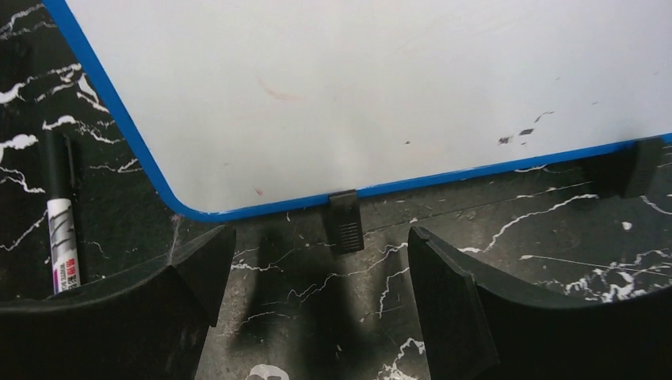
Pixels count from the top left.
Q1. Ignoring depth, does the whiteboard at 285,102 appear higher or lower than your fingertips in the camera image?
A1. higher

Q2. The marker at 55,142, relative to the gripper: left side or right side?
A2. left

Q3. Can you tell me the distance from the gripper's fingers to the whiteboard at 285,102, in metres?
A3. 0.057 metres

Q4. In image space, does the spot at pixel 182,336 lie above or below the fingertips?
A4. below

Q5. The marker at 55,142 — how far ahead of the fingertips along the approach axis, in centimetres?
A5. 6.1 centimetres

